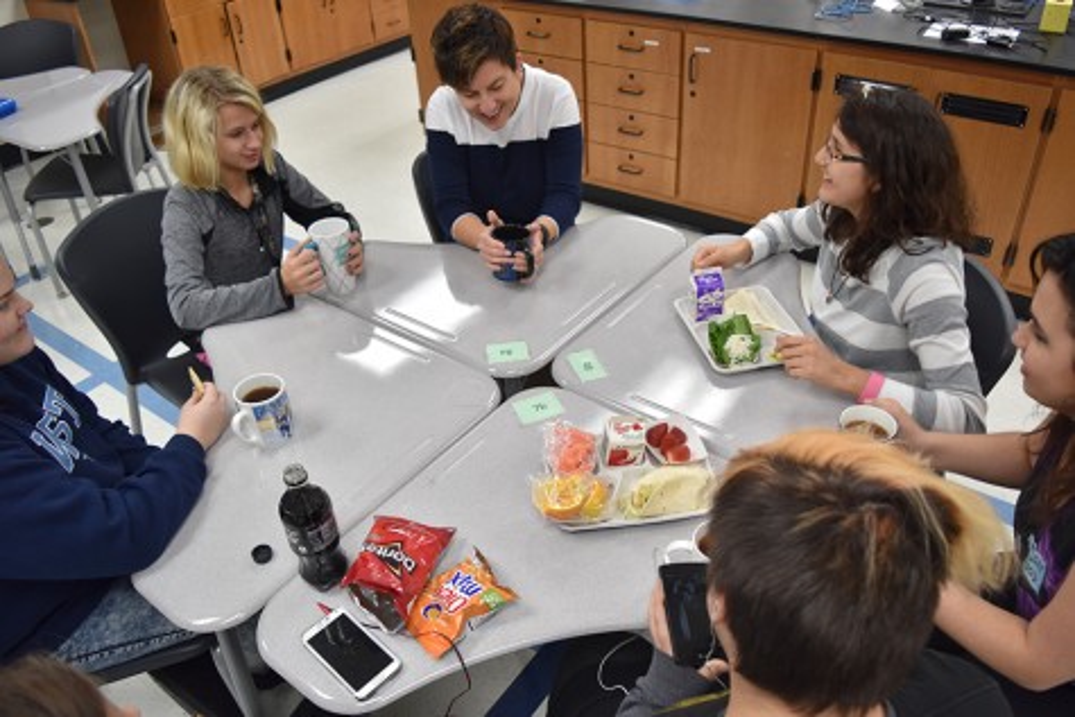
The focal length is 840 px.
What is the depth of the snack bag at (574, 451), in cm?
150.1
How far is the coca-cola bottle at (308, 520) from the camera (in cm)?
129.2
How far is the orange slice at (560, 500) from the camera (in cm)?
140.3
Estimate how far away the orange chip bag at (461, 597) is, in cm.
126.6
